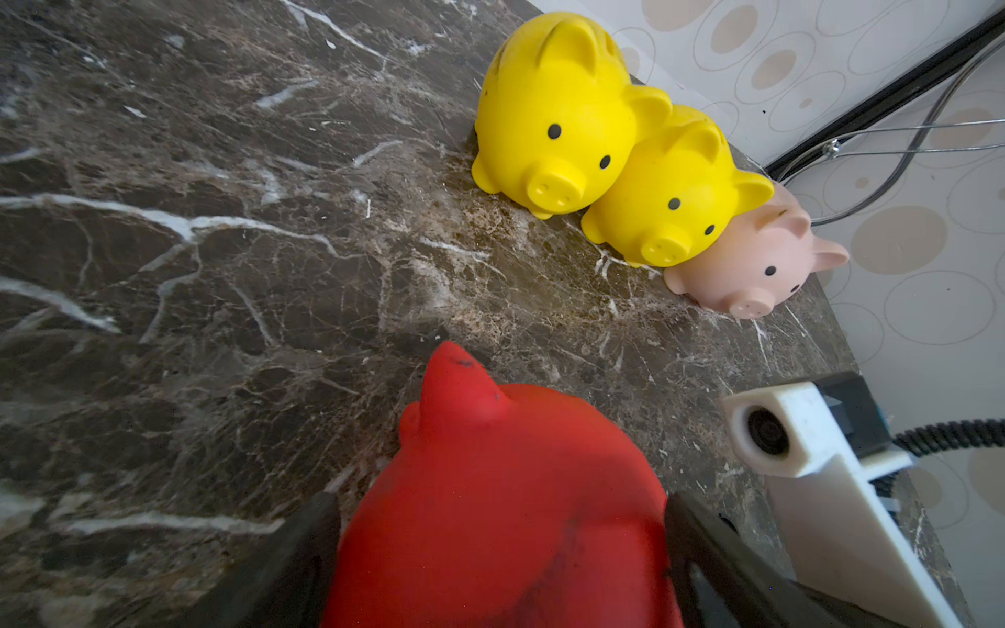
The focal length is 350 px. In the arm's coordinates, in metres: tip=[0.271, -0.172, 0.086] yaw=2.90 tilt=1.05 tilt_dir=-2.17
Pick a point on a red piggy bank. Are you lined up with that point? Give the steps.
Red piggy bank: at (507, 522)
Where the gripper would land if lowered straight down: (498, 512)
Error right in the image ≈ -0.007 m (as if seen from straight overhead; perspective puts the point's pixel right of the landing spot)
Error up in the image ≈ -0.002 m
Image right, in the arm's axes = (cos(yaw), sin(yaw)) = (cos(2.90), sin(2.90)) = (-0.971, 0.239)
Image up, in the arm's axes = (-sin(yaw), cos(yaw)) = (-0.239, -0.971)
Move = error right × image right + error up × image up = -0.007 × (-0.971, 0.239) + (-0.002) × (-0.239, -0.971) = (0.007, 0.000) m
Target = tip + move = (0.271, -0.172) + (0.007, 0.000) = (0.278, -0.172) m
Distance to move = √(0.007² + 0.000²) = 0.007 m
Lined up (within 0.02 m)? 0.007 < 0.02, so yes
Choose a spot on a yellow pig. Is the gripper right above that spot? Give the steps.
Yellow pig: at (563, 121)
Where the gripper would land if lowered straight down: (498, 512)
Error right in the image ≈ 0.039 m
Error up in the image ≈ 0.175 m
Image right, in the arm's axes = (cos(yaw), sin(yaw)) = (cos(2.90), sin(2.90)) = (-0.971, 0.239)
Image up, in the arm's axes = (-sin(yaw), cos(yaw)) = (-0.239, -0.971)
Move = error right × image right + error up × image up = 0.039 × (-0.971, 0.239) + 0.175 × (-0.239, -0.971) = (-0.080, -0.161) m
Target = tip + move = (0.271, -0.172) + (-0.080, -0.161) = (0.191, -0.333) m
Distance to move = √((-0.080)² + (-0.161)²) = 0.180 m
Lined up (within 0.02 m)? 0.180 ≥ 0.02, so no
